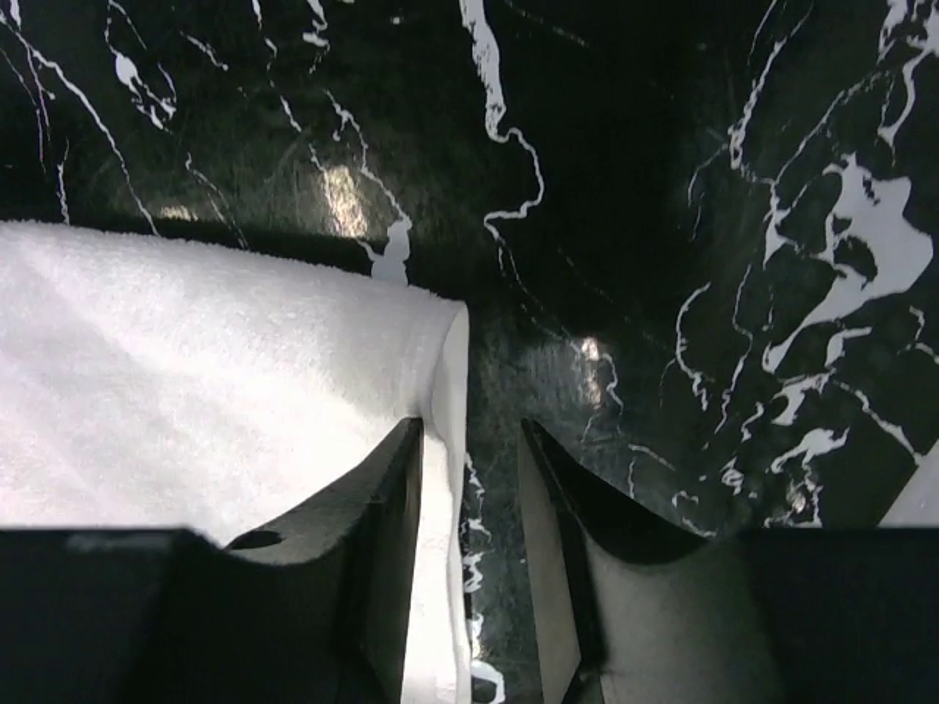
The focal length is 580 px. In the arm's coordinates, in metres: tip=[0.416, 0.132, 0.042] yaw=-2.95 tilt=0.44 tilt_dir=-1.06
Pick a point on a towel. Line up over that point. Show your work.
Towel: pixel (191, 385)
Where the gripper would land: (484, 377)
Offset right in the picture ≈ -0.091 m
Offset up in the picture ≈ -0.002 m
Picture right, in the arm's axes = (cos(yaw), sin(yaw)) = (cos(-2.95), sin(-2.95)) = (-0.982, -0.190)
Picture up, in the arm's axes = (-sin(yaw), cos(yaw)) = (0.190, -0.982)
Move = offset right × picture right + offset up × picture up = -0.091 × (-0.982, -0.190) + (-0.002) × (0.190, -0.982) = (0.089, 0.019) m
Goal = tip + move = (0.416, 0.132) + (0.089, 0.019) = (0.505, 0.151) m
Length of the move = √(0.089² + 0.019²) = 0.091 m
Already lined up (within 0.02 m)? 0.091 ≥ 0.02, so no
